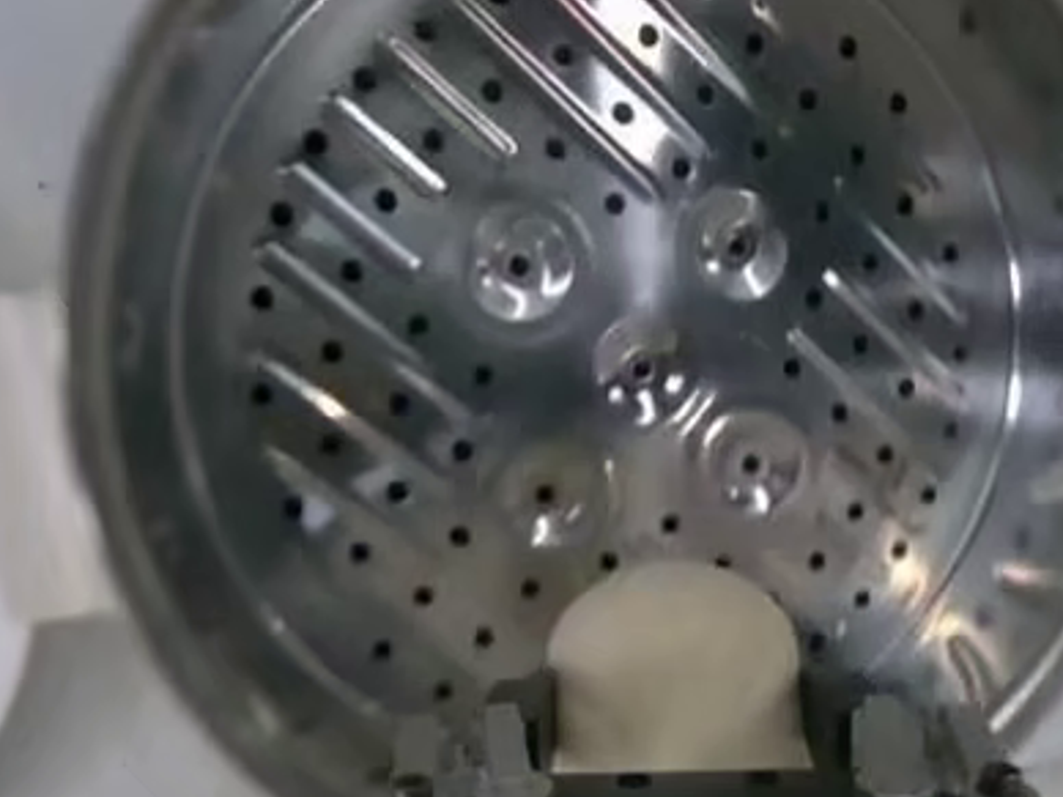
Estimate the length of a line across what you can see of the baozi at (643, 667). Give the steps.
True span ≈ 6.2 cm
Edge pixels: (554, 670), (798, 663)
Span in pixels = √((798 − 554)² + (670 − 663)²) = 244 px
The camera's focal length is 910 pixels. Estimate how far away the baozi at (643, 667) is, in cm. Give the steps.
Depth = focal length × true span ÷ span in pixels = 910 × 6.2 ÷ 244 = 23.1 cm
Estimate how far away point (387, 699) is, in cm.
29.5
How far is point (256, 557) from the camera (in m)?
0.28
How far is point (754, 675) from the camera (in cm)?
22.7
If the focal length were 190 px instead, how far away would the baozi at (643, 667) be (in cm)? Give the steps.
Depth = focal length × true span ÷ span in pixels = 190 × 6.2 ÷ 244 = 4.8 cm
